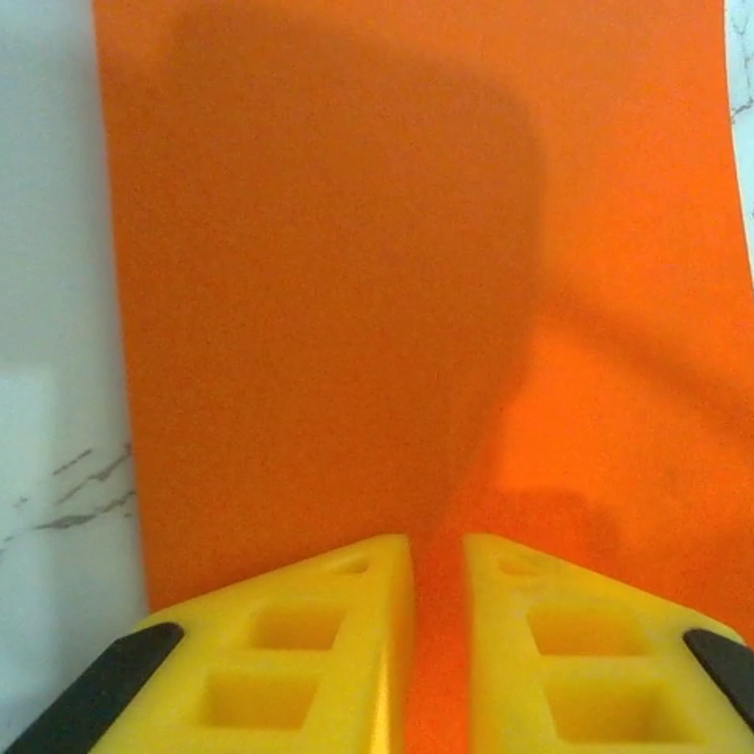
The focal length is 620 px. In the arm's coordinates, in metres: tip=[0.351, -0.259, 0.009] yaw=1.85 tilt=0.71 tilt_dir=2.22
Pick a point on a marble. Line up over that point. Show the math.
Marble: at (32, 553)
Where the gripper would land: (433, 566)
Offset right in the image ≈ -0.051 m
Offset up in the image ≈ 0.020 m
Image right, in the arm's axes = (cos(yaw), sin(yaw)) = (cos(1.85), sin(1.85)) = (-0.276, 0.961)
Image up, in the arm's axes = (-sin(yaw), cos(yaw)) = (-0.961, -0.276)
Move = offset right × image right + offset up × image up = -0.051 × (-0.276, 0.961) + 0.020 × (-0.961, -0.276) = (-0.005, -0.055) m
Target = tip + move = (0.351, -0.259) + (-0.005, -0.055) = (0.346, -0.314) m
Distance to move = √((-0.005)² + (-0.055)²) = 0.055 m
Lined up already (within 0.02 m)? 0.055 ≥ 0.02, so no
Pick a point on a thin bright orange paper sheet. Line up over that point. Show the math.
Thin bright orange paper sheet: at (434, 270)
Where the gripper would land: (433, 566)
Offset right in the image ≈ 0.000 m
Offset up in the image ≈ 0.046 m
Image right, in the arm's axes = (cos(yaw), sin(yaw)) = (cos(1.85), sin(1.85)) = (-0.276, 0.961)
Image up, in the arm's axes = (-sin(yaw), cos(yaw)) = (-0.961, -0.276)
Move = offset right × image right + offset up × image up = 0.000 × (-0.276, 0.961) + 0.046 × (-0.961, -0.276) = (-0.044, -0.013) m
Target = tip + move = (0.351, -0.259) + (-0.044, -0.013) = (0.307, -0.272) m
Distance to move = √((-0.044)² + (-0.013)²) = 0.046 m
Lined up already (within 0.02 m)? 0.046 ≥ 0.02, so no
